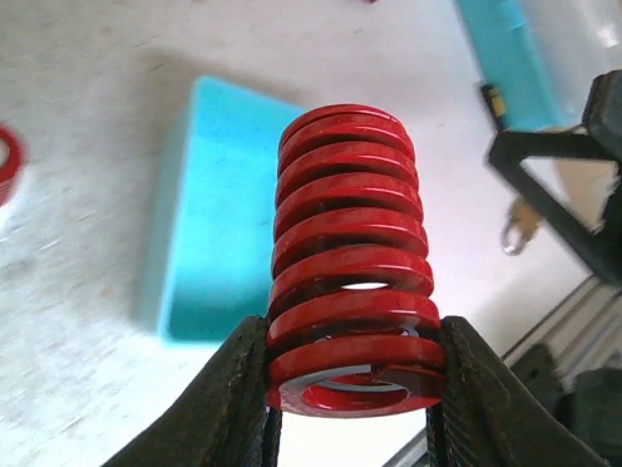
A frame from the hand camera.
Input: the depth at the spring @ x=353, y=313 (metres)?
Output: 0.079
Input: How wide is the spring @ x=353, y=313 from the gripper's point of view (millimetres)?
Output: 29
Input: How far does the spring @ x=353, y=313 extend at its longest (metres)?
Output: 0.062
